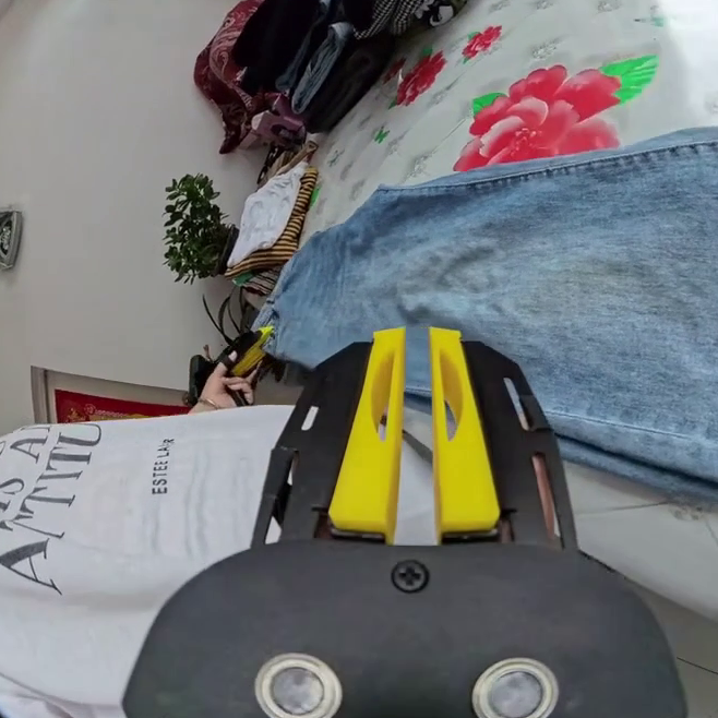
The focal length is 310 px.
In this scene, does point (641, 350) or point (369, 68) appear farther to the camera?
point (369, 68)

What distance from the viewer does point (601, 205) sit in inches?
5.50

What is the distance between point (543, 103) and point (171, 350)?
155.8 cm

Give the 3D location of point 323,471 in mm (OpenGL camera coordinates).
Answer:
(-9, -27, -72)

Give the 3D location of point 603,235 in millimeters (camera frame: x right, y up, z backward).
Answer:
(149, 75, -140)

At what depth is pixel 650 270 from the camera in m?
0.12

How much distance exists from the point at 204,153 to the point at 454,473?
1610 millimetres

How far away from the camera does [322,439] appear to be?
80mm

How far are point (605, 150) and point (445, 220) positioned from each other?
146mm

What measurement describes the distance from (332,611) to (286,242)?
74.3 cm

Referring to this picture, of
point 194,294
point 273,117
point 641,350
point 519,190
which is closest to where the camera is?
point 641,350

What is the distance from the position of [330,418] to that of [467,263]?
0.639ft

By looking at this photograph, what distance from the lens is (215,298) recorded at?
1301 mm

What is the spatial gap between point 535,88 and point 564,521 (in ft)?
1.15

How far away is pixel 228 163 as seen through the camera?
3.878 feet

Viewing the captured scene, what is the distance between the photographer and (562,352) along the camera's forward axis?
0.16 metres

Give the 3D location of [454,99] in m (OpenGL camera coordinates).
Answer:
(0.114, 0.335, -0.296)

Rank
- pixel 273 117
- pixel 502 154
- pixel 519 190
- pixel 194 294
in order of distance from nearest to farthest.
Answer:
pixel 519 190, pixel 502 154, pixel 273 117, pixel 194 294

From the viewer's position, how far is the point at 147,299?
1212 mm

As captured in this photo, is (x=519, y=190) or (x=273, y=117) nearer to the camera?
(x=519, y=190)

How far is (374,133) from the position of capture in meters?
0.48

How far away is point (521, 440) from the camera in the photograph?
7.0 centimetres
